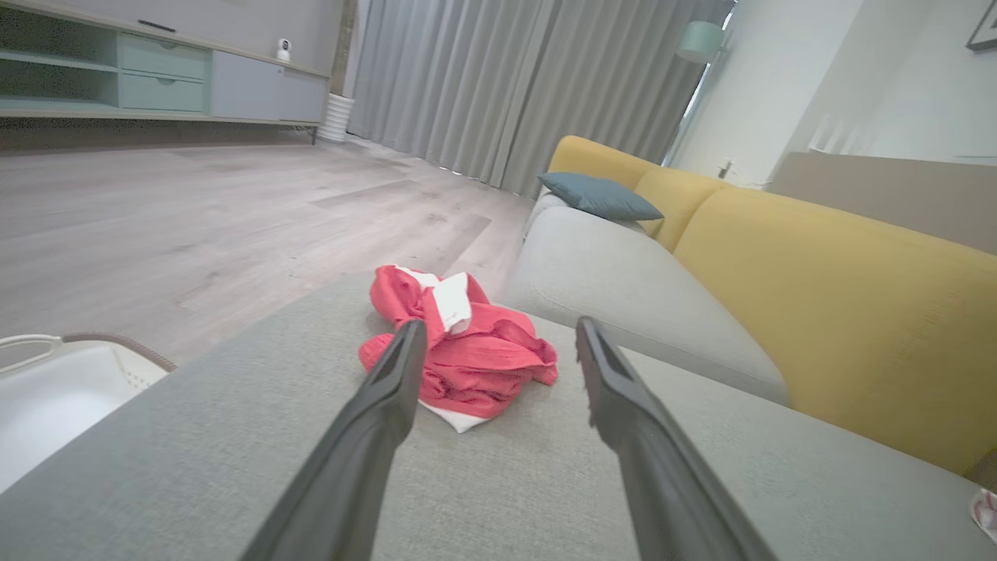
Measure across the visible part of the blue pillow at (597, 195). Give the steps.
Physical size ≈ 64.1 cm
Endpoints: (539, 176), (662, 217)
Size in the image = sqrt((662 - 539)^2 + (217 - 176)^2) = 130 px
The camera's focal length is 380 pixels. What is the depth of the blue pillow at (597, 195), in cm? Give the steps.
Distance from the camera = focal length * physical size / size in the image = 380 * 64.1 / 130 = 187.4 cm
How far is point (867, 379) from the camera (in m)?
0.628
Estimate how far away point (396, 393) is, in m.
0.080
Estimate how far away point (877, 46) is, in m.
1.445
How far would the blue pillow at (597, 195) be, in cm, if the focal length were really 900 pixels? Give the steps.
Distance from the camera = focal length * physical size / size in the image = 900 * 64.1 / 130 = 443.8 cm
